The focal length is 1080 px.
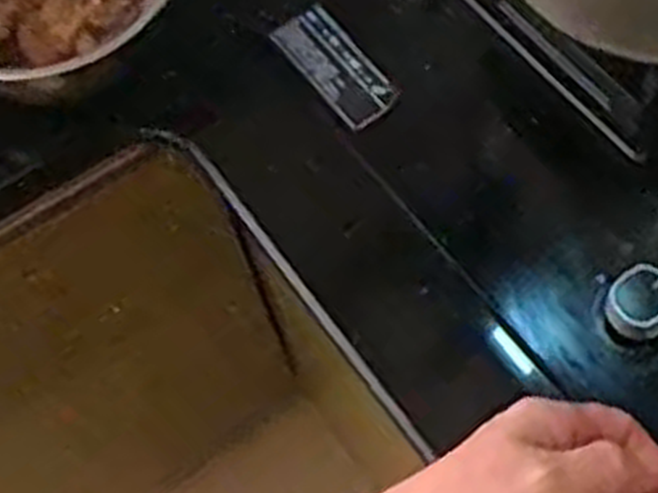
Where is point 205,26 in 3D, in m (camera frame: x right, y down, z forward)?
(-0.083, -0.151, 0.743)

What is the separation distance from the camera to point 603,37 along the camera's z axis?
25.01 inches

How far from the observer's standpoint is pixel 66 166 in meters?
0.787

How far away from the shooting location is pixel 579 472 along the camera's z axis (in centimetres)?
39.0

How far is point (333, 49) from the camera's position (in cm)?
75.5

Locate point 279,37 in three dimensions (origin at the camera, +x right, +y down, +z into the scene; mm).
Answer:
(-33, -145, 747)

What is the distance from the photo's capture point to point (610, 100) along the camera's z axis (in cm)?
66.0

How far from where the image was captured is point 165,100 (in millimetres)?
774

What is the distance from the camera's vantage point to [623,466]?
0.400 m

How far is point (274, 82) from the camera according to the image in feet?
2.470

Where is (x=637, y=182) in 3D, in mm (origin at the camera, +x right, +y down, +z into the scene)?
(200, -41, 677)

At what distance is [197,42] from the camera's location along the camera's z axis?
75.0 centimetres
